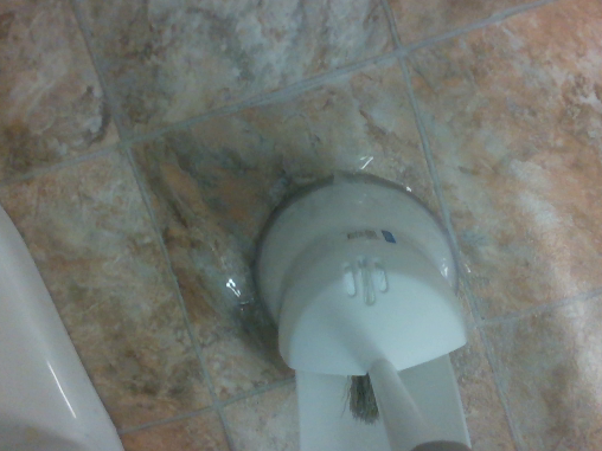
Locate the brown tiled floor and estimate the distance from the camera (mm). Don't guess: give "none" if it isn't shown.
[530, 114], 360 mm

